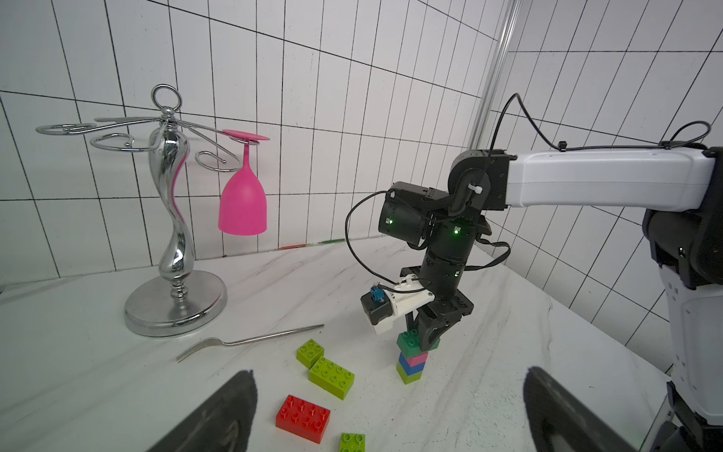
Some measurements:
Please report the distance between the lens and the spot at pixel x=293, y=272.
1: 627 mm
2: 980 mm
1

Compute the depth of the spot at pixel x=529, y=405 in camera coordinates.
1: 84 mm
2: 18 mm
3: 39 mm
1

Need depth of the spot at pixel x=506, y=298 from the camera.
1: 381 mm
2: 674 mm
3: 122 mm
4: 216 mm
2

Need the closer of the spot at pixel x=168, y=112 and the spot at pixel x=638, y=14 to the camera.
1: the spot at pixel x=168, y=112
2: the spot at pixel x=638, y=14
1

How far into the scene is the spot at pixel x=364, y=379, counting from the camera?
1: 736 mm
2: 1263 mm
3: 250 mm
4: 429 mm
4

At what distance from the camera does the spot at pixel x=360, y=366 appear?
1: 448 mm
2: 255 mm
1

